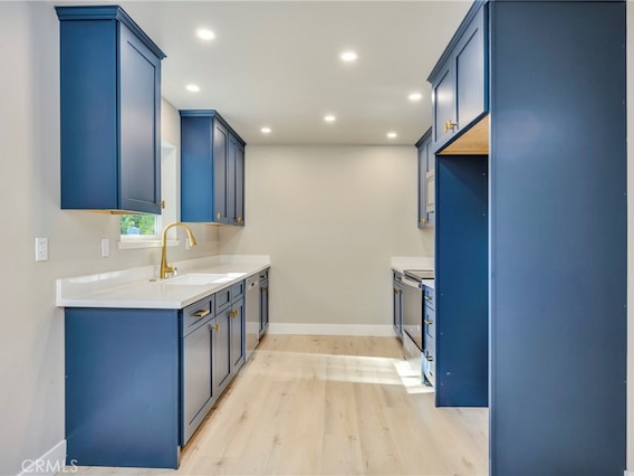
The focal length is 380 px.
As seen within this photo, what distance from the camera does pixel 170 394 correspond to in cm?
202

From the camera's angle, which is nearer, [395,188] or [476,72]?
[476,72]

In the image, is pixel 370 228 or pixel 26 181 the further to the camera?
pixel 370 228

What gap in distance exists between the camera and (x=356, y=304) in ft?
16.2

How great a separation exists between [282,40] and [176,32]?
632mm

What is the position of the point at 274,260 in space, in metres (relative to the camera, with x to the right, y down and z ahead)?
(-0.57, 0.30, 4.99)

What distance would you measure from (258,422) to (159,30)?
8.37 feet

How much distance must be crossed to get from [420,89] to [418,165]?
187cm

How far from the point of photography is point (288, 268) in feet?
16.4

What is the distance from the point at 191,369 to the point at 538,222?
2009mm

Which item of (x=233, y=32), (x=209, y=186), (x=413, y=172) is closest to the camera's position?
(x=233, y=32)

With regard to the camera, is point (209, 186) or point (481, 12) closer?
point (481, 12)

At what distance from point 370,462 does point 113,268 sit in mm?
2007

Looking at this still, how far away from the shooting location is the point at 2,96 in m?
1.68

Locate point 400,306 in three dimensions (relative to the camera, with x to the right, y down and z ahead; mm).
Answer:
(964, 796, 4390)

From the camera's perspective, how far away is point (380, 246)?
4933 mm

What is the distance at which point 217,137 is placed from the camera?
3897 mm

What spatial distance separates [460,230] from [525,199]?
3.21ft

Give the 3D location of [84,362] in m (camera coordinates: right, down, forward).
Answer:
(-1.25, 0.67, 2.04)

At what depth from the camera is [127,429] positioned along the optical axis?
79.7 inches

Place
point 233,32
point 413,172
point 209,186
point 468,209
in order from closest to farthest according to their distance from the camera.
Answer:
point 233,32
point 468,209
point 209,186
point 413,172

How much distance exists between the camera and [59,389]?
200cm

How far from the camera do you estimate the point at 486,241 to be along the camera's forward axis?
2783mm
